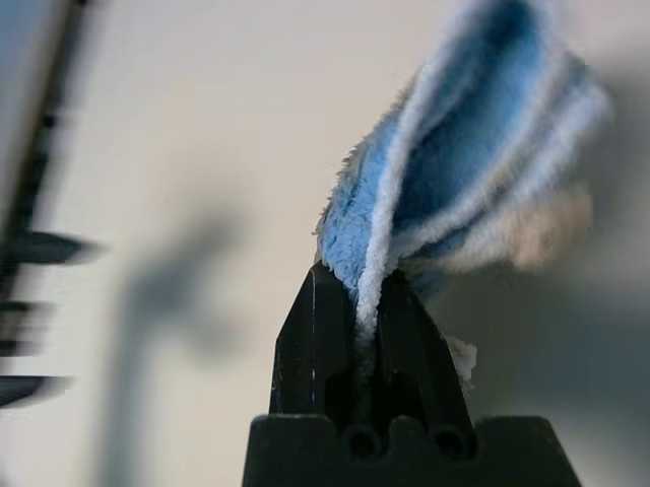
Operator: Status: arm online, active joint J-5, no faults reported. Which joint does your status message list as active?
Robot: J-5
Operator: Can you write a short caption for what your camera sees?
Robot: A black gripper pinches a fuzzy blue cloth with white edging above a pale surface.
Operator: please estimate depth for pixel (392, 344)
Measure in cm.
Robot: 8.6
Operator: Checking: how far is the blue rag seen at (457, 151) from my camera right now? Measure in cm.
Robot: 10.9
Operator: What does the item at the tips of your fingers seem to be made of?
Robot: It seems to be made of a soft, fluffy fabric, like terry cloth or microfiber.
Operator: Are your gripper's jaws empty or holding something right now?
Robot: They are holding something, pinched between the two jaws.
